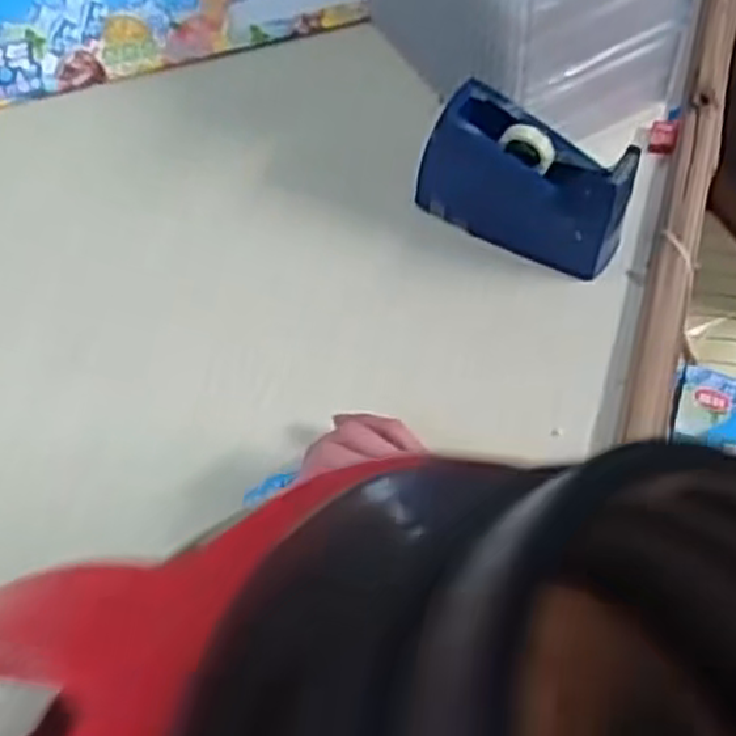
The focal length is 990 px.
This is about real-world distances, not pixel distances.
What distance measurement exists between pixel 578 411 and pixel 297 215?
24.2 cm

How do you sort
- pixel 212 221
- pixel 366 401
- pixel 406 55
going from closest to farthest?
pixel 366 401
pixel 212 221
pixel 406 55

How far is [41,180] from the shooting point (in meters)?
0.68

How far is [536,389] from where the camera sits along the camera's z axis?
23.70 inches

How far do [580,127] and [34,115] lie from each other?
1.304 feet

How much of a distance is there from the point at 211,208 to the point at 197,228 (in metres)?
0.02

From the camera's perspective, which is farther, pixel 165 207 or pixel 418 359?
pixel 165 207

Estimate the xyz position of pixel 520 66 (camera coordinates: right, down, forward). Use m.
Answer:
(0.094, -0.187, 0.606)

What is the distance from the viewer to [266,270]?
25.60 inches

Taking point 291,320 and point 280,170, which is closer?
point 291,320

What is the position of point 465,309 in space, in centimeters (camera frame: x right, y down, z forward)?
(6.3, -3.8, 63.6)

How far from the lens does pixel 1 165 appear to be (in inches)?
26.93

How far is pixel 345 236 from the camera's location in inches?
26.75

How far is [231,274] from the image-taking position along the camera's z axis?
0.64 meters

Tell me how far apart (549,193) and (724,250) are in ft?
2.93

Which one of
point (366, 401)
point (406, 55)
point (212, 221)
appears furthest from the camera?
point (406, 55)

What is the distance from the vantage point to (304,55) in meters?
0.77

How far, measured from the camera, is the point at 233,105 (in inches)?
29.50

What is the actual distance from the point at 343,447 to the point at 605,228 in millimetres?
222

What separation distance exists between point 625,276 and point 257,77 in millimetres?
322

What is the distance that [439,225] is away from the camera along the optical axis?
0.68 meters

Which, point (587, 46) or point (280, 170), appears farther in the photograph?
point (280, 170)

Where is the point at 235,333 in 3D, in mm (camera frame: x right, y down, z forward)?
(-84, -22, 625)
